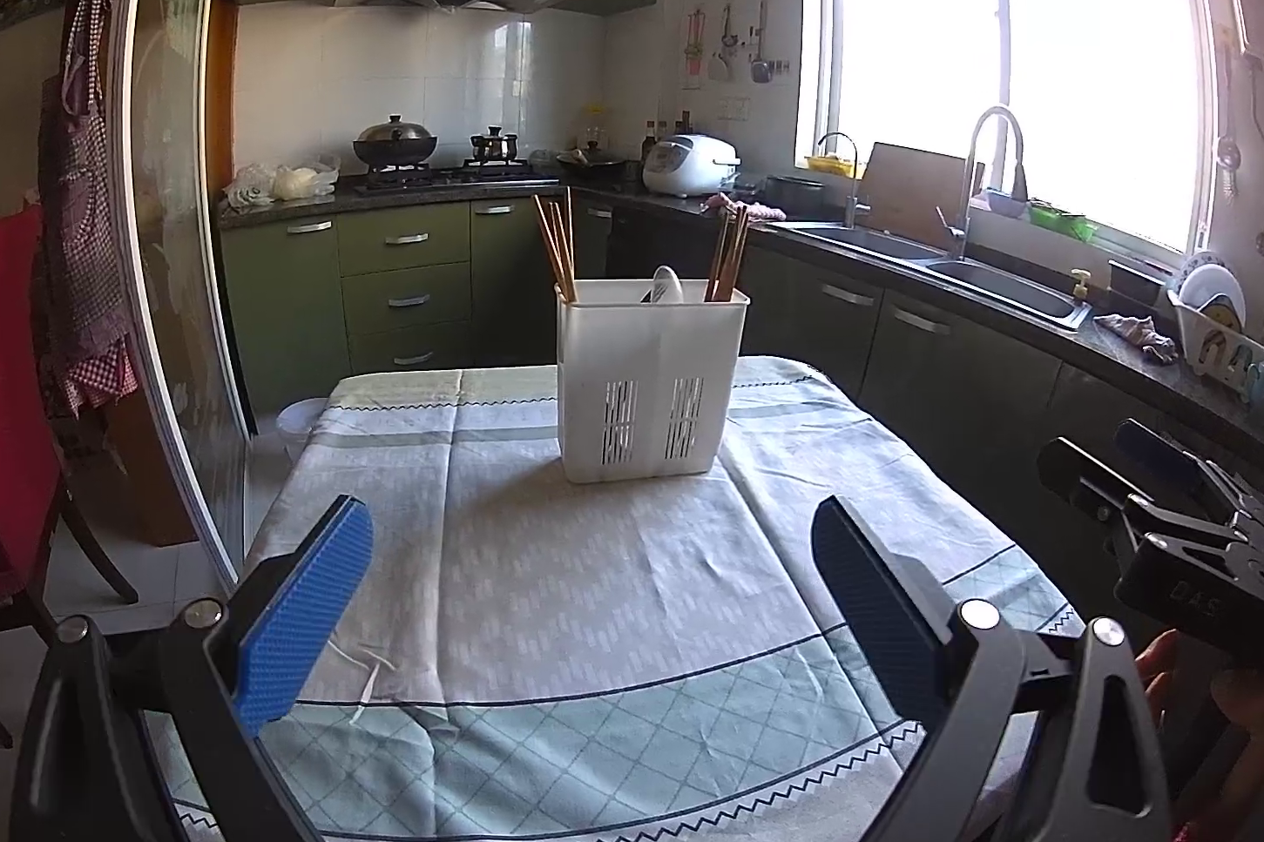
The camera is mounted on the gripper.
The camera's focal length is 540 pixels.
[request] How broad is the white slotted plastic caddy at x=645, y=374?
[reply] To fit around the white slotted plastic caddy at x=645, y=374, the fingers should spread 5.4 inches.
